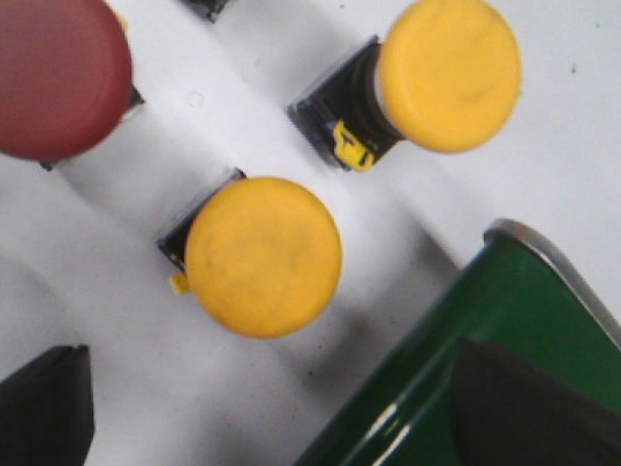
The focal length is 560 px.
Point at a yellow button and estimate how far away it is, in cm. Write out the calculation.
Location: (263, 250)
Opposite edges: (208, 201), (319, 312)
Span in the image = √((319 - 208)² + (312 - 201)²) = 157 px
Real span ≈ 3.8 cm
Distance = focal length · real span / span in the image = 560 · 3.8 / 157 = 13.6 cm
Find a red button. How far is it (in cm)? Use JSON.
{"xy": [32, 74], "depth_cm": 11.3}
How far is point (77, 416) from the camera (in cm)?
10.5
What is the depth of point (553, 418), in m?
0.082
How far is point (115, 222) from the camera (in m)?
0.193
